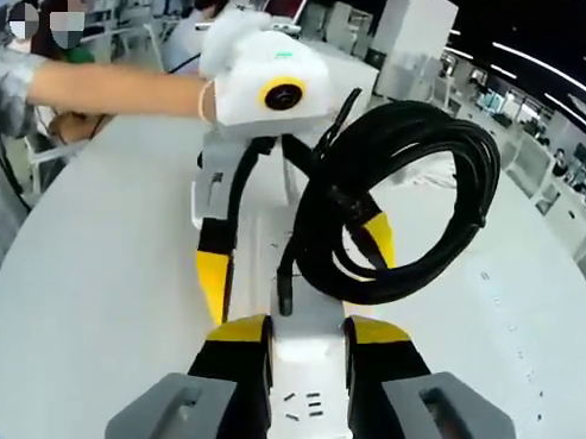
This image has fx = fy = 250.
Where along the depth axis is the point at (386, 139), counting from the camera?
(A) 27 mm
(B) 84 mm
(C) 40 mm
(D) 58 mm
(B) 84 mm
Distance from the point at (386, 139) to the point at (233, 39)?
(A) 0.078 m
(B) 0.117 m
(B) 0.117 m
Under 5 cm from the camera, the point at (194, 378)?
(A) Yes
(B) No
(B) No
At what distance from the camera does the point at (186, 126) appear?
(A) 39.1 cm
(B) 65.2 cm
(A) 39.1 cm
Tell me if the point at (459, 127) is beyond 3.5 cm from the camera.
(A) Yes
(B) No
(A) Yes
